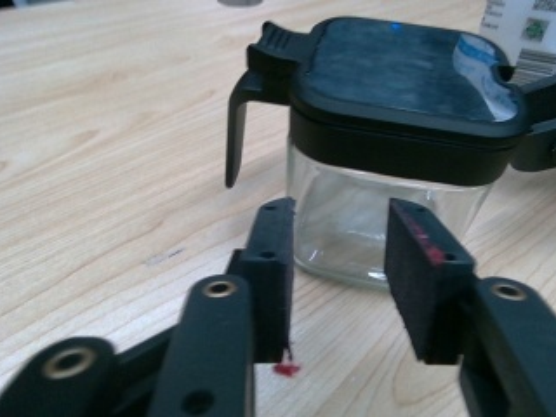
Distance of the spot at <478, 270> relative to the jar at <370, 216>, in mm? Tell me briefly.
The distance from the jar at <370, 216> to the spot at <478, 270> is 80mm.
Distance of the spot at <268, 337> relative to the spot at <139, 390>, in mm? Tell me briefly.
The distance from the spot at <139, 390> to the spot at <268, 337> is 25mm.
Distance of the spot at <358, 238> relative to the spot at <46, 318>, in mm? Tell me briefly.
The distance from the spot at <46, 318> to the spot at <358, 238> is 129mm.
Distance of the spot at <376, 204> relative to the spot at <134, 324>, in mm? Tell me briefly.
The distance from the spot at <134, 324> to the spot at <376, 204> is 106mm.
Judging by depth only, is the jar at <370, 216> nearer to the viewer than the spot at <478, 270>?
yes
Going by depth from the camera, is the spot at <358, 238> the nearer one relative to the spot at <139, 390>?
no
If I'm looking through this camera, how far away is the spot at <376, 204>, in mm? Tell me briefly.
The distance from the camera to the spot at <376, 204> is 125mm.
